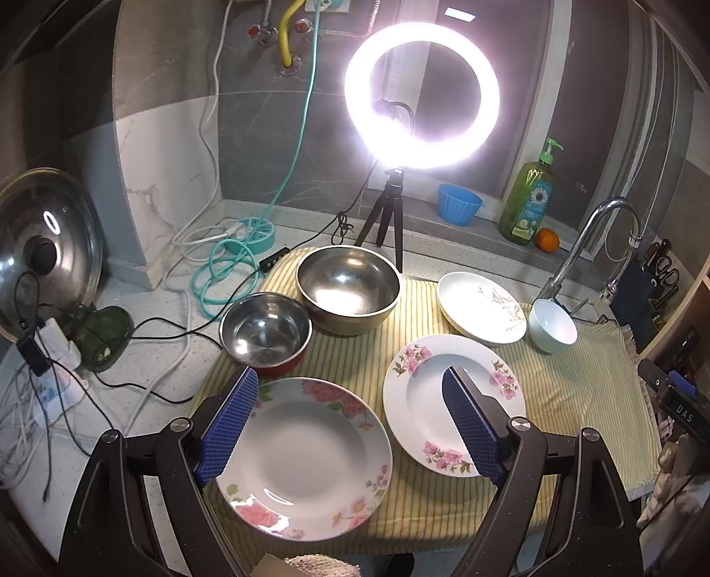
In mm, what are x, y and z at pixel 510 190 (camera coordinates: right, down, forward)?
(425, -275, 595)

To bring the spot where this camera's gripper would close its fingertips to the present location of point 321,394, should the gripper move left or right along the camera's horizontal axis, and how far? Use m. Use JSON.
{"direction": "left", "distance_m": 0.032}

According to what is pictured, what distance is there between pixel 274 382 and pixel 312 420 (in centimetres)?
6.0

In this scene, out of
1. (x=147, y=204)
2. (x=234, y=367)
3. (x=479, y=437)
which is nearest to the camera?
(x=479, y=437)

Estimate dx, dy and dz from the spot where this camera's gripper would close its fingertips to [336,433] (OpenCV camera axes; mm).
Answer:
(-15, 118, 140)

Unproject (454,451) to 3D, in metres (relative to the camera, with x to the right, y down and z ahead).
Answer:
(0.118, 0.178, 0.256)

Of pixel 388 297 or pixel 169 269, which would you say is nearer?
pixel 388 297

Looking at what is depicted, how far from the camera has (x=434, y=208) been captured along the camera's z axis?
640mm

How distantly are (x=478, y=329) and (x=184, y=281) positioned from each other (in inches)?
21.32

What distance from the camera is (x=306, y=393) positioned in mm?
284

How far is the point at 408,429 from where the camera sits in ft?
0.88

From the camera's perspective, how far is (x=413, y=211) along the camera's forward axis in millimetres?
611

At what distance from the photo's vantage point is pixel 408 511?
0.712 feet

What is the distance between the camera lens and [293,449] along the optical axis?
0.836ft

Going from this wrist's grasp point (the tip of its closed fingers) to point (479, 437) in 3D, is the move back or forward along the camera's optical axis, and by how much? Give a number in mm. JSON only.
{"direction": "back", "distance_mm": 55}

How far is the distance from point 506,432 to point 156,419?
383 millimetres

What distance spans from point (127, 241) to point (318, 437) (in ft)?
1.54

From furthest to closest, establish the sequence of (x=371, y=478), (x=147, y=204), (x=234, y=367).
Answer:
1. (x=147, y=204)
2. (x=234, y=367)
3. (x=371, y=478)

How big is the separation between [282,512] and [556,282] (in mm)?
604

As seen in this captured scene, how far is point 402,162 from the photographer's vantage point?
0.42m

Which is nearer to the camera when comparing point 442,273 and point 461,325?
point 461,325

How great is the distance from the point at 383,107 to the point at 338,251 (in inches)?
11.09

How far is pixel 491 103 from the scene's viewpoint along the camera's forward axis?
32.6 cm

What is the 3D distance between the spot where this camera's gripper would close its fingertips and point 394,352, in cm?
24.9

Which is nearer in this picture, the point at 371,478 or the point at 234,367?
the point at 371,478

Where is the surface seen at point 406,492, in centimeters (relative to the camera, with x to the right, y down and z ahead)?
(6.1, 21.5, 23.4)

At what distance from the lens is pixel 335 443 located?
26.5 centimetres
